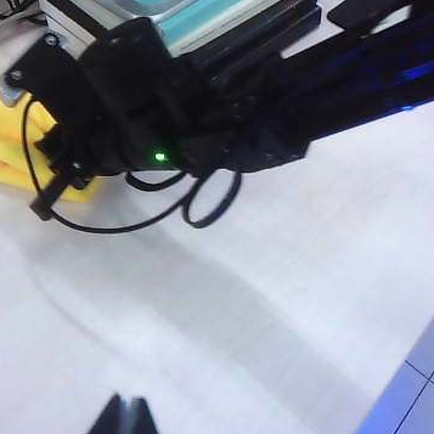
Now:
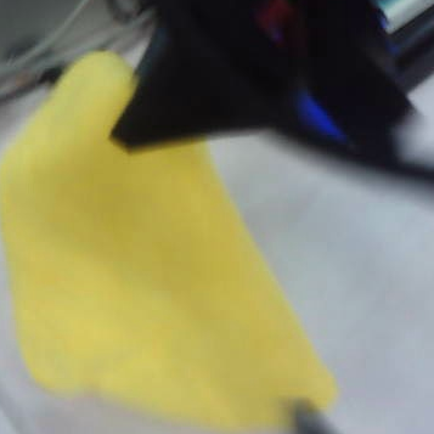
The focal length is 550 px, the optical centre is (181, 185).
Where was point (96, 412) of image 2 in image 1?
out of view
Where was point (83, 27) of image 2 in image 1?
out of view
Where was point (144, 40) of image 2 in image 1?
[15, 35]
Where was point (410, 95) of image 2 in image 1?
hidden
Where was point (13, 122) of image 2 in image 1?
out of view
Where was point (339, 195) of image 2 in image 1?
hidden
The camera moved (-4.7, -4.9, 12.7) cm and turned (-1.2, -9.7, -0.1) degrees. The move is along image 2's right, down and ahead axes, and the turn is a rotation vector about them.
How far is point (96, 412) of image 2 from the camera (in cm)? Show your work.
In image 1: out of view, so can't triangulate
Depth: about 35.6 cm
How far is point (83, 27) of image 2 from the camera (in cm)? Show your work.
In image 1: out of view, so can't triangulate
Depth: about 55.6 cm
